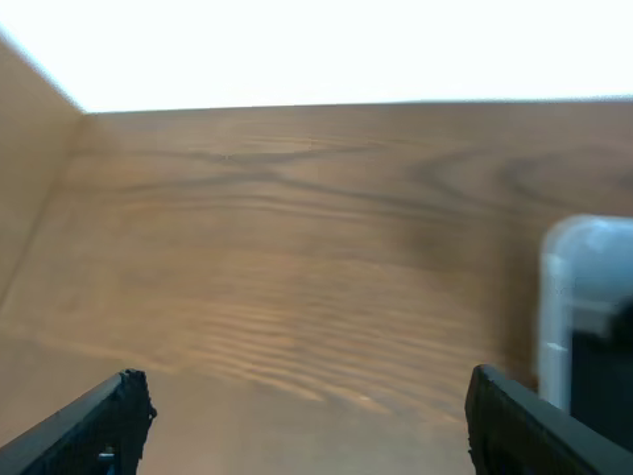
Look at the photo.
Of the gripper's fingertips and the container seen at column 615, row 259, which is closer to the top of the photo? The container seen at column 615, row 259
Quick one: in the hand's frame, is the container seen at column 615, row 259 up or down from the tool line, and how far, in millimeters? 73 mm down
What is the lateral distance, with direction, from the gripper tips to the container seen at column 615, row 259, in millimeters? 225 mm to the right
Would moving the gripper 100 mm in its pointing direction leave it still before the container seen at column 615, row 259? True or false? True
